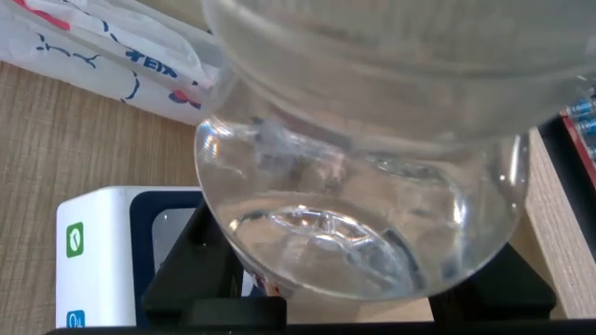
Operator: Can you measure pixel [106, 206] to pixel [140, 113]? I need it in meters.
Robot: 0.111
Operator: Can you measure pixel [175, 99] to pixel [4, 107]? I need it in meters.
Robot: 0.099
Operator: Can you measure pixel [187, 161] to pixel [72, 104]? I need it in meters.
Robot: 0.094
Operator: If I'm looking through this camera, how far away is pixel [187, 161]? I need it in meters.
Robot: 0.272
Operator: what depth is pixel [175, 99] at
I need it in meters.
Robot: 0.235
